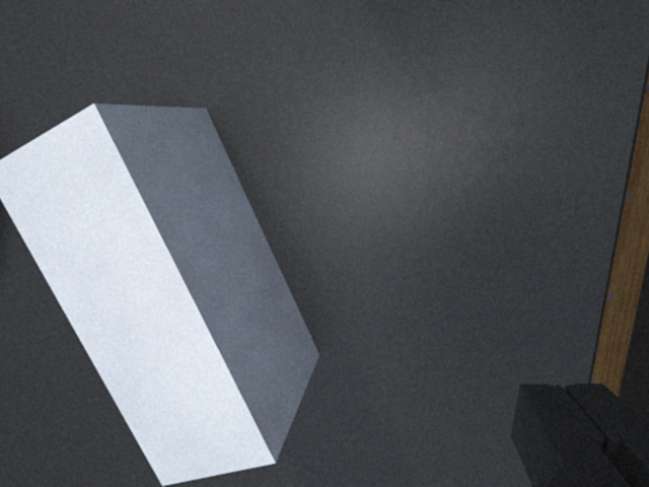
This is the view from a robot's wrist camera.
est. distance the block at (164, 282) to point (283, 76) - 11 centimeters
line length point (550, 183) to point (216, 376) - 16 centimeters
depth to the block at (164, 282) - 15 centimeters
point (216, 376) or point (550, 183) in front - point (216, 376)
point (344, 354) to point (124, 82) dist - 18 centimeters
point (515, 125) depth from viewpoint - 18 centimeters
